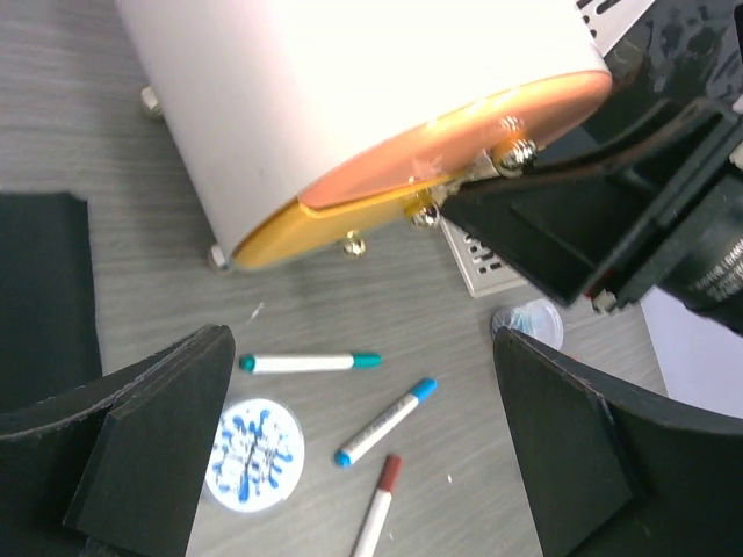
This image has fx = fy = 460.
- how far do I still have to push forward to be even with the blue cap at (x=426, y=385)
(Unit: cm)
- 11.4 cm
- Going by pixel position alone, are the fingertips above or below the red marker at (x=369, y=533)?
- above
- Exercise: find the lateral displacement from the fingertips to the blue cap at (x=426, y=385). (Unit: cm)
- right by 5.4 cm
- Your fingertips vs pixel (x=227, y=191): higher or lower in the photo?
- lower
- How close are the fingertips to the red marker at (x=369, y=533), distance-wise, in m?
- 0.272 m
